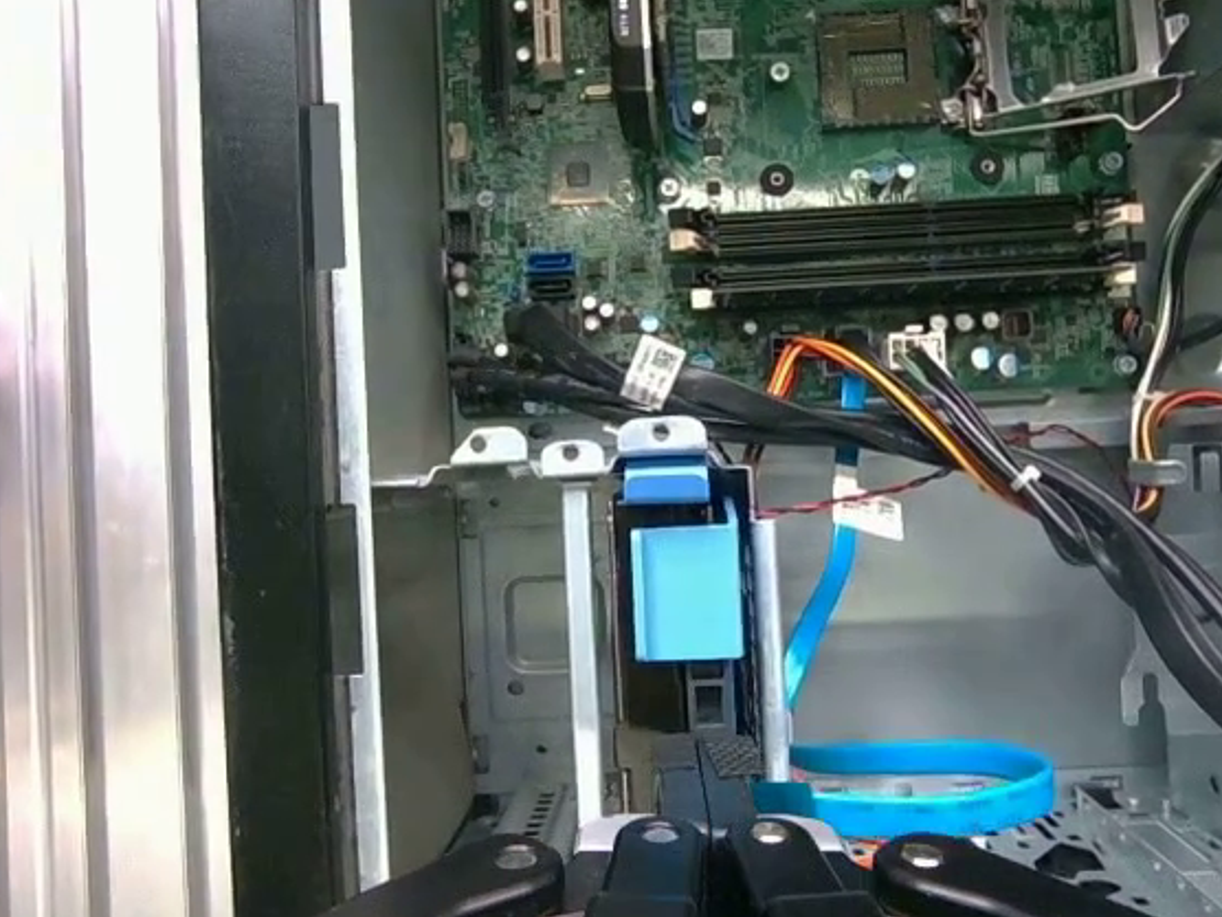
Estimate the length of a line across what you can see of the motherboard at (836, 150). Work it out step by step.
Physical size ≈ 24.1 cm
Edge pixels: (445, 150), (1126, 150)
Size in pixels = 1126 − 445 = 681 px
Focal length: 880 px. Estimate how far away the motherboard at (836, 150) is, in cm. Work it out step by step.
Distance = focal length × physical size / size in pixels = 880 × 24.1 / 681 = 31.1 cm
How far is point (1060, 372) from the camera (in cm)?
30.5
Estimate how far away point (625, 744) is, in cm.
17.4
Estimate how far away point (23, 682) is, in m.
0.339
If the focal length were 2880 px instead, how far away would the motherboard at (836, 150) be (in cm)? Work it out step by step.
Distance = focal length × physical size / size in pixels = 2880 × 24.1 / 681 = 101.9 cm
